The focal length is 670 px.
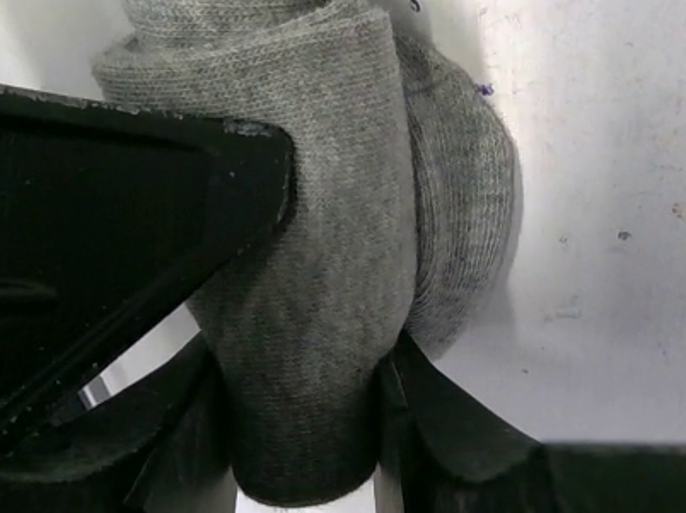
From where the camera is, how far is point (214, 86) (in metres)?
0.090

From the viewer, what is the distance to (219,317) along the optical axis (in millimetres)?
105

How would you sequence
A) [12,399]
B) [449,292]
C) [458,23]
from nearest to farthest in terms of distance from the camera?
[12,399] → [458,23] → [449,292]

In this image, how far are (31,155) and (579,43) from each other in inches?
2.85

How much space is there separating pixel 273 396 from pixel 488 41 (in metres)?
0.062

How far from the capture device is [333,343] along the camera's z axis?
10.4 cm

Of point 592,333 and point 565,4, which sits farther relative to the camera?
point 592,333

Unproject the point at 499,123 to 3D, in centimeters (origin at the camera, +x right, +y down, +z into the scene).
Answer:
(2.5, -2.1, 10.7)

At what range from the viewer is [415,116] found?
10.8 centimetres

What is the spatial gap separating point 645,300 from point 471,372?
0.045 m

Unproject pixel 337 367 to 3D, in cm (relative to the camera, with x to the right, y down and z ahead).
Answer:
(-0.1, 1.8, 10.8)

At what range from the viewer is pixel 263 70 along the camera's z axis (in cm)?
8.9

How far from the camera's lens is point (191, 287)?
3.36 inches

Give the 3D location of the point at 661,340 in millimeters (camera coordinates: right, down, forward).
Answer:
(53, 14, 113)

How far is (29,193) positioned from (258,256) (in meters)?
0.034

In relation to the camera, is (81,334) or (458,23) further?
(458,23)

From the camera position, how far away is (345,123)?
0.094 metres

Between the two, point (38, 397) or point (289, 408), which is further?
point (289, 408)

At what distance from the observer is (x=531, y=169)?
10.9 cm

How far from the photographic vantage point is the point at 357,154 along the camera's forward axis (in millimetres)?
96

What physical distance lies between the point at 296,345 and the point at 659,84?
6.3cm

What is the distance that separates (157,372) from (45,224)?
0.036 m

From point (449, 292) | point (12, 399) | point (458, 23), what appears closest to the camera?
point (12, 399)
